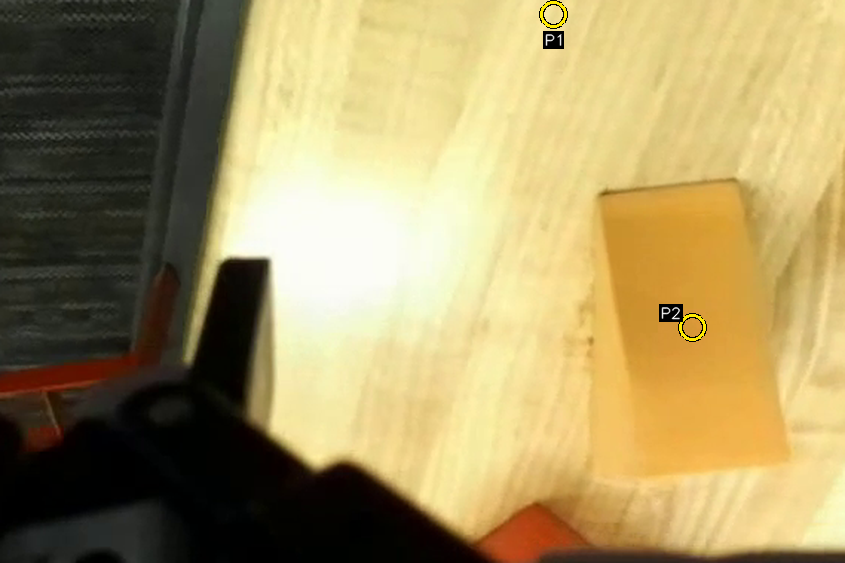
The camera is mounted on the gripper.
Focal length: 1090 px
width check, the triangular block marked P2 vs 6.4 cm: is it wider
nope

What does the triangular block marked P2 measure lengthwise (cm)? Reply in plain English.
Maybe 7.3 cm.

